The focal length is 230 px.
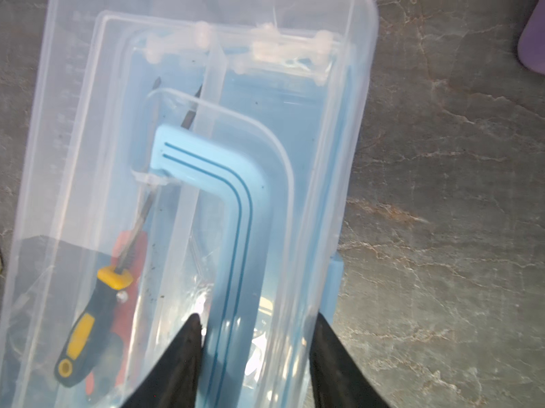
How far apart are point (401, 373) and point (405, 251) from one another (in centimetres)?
9.4

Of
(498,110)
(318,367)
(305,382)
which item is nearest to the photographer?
(318,367)

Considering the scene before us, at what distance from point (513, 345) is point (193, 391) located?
0.243 meters

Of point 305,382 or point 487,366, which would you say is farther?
point 487,366

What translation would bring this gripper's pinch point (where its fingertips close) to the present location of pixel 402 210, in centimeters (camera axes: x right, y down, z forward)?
(11.4, -4.4, 10.4)

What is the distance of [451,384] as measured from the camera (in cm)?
19.8

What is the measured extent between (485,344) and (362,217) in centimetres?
12.6

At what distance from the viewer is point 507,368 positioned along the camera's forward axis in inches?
7.65

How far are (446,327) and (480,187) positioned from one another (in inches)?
4.18

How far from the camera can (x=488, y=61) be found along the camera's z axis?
7.56 inches

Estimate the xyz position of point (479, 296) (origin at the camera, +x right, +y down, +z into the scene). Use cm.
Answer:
(15.9, 6.7, 19.5)

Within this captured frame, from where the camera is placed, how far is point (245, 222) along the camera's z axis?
0.285 ft

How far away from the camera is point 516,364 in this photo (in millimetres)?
194

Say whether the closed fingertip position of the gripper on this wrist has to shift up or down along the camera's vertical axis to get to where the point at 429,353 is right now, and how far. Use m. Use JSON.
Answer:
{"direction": "down", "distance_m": 0.063}

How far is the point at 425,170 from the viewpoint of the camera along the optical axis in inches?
7.79

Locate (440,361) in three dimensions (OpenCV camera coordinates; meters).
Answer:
(0.132, 0.117, 0.198)

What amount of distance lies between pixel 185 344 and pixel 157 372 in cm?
1.2

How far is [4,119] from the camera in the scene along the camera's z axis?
0.240 m

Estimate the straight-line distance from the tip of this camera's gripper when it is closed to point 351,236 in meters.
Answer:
0.133

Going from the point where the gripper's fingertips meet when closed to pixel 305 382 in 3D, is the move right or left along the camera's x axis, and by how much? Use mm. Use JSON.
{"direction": "right", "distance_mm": 22}

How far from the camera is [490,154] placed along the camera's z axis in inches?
7.62

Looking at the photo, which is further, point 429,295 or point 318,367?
point 429,295

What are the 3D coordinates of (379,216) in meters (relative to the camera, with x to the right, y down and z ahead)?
(0.088, 0.009, 0.202)

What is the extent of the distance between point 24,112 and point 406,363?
456 mm

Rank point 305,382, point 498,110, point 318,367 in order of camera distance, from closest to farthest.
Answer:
point 318,367
point 305,382
point 498,110

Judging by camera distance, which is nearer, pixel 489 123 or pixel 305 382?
pixel 305 382

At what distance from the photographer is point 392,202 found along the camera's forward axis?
0.657 feet
